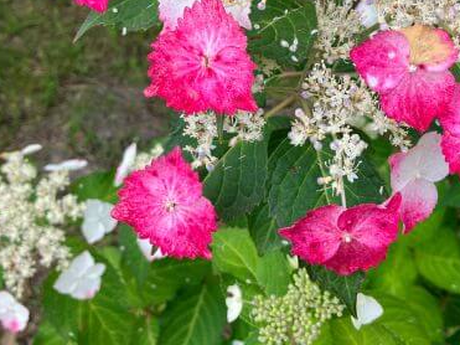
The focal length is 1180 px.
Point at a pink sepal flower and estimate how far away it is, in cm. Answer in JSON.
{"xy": [345, 235], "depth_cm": 29.5}
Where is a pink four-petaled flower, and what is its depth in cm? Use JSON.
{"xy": [168, 207], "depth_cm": 30.7}
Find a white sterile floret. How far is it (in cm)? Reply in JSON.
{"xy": [81, 278], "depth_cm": 41.8}
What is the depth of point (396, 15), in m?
0.31
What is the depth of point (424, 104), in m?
0.29
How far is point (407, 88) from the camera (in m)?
0.29
